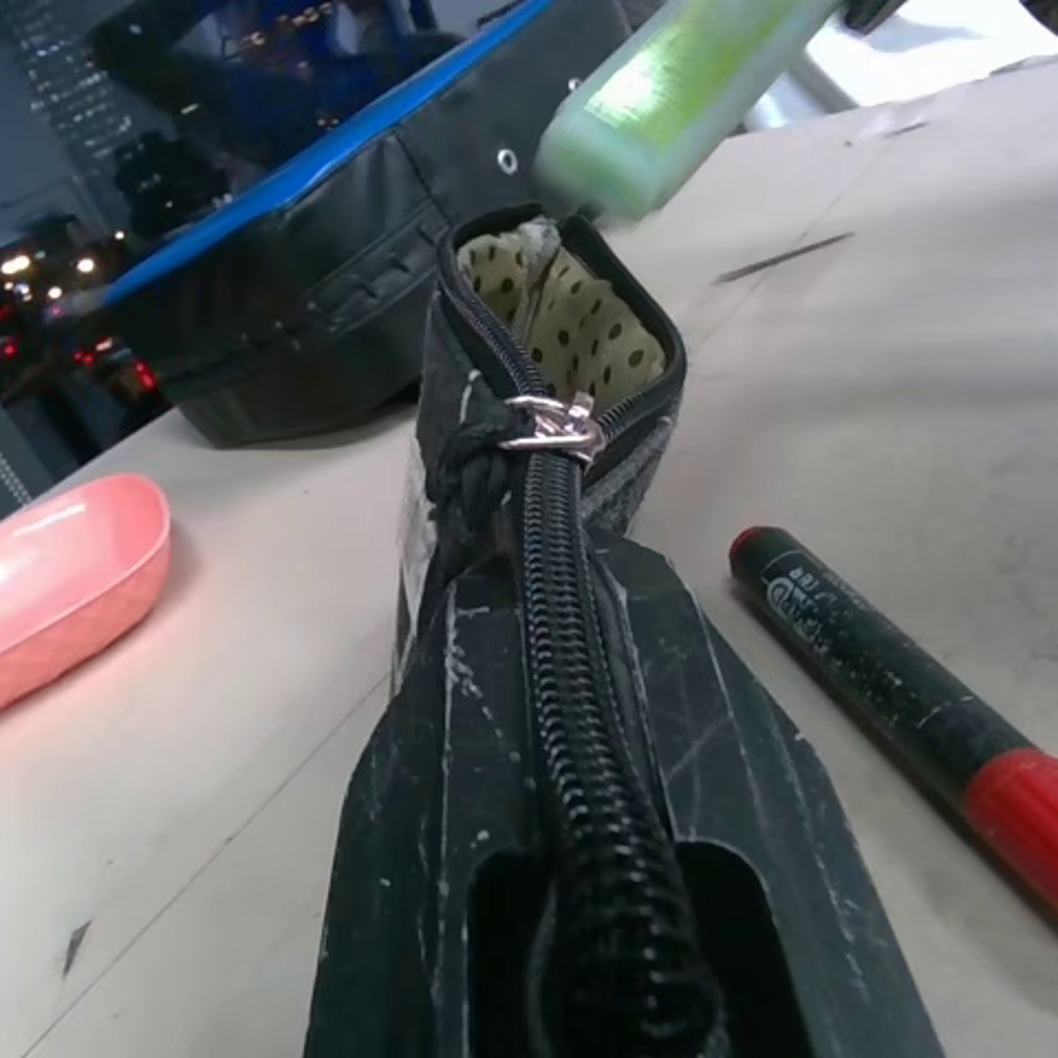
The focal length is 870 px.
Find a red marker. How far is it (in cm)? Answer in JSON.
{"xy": [935, 715], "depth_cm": 16.0}
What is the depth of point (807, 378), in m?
0.316
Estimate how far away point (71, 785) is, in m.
0.283
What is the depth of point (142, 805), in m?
0.258
